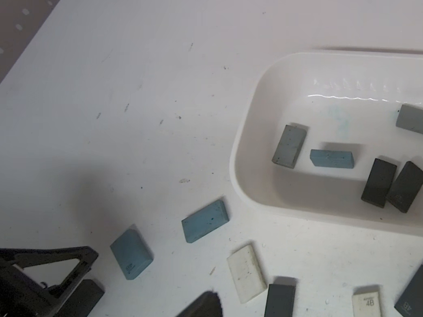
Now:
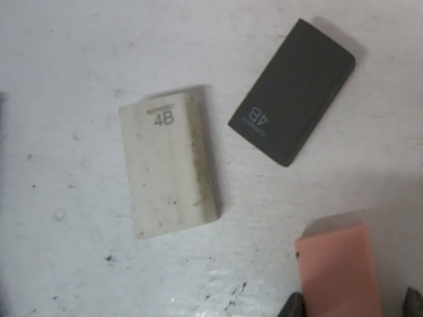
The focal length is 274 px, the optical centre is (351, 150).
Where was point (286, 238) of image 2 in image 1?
out of view
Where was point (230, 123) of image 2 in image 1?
[395, 307]
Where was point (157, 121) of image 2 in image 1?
[367, 303]
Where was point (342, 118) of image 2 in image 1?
out of view
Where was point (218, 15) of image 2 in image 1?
[385, 254]
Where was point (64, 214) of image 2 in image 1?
out of view
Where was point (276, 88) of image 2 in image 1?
[414, 294]
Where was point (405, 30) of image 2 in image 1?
out of view
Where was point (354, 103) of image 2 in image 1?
out of view
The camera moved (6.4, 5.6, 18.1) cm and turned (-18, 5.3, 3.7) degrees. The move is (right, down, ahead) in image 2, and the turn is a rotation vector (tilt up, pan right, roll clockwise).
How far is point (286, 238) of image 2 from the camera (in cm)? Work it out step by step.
Match in image 1: out of view, so can't triangulate
Depth ≈ 10.2 cm
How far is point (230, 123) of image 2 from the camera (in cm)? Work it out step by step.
Match in image 1: (395, 307)
Lens distortion: small, but non-square pixels can throw off triangulation
Depth ≈ 9.6 cm
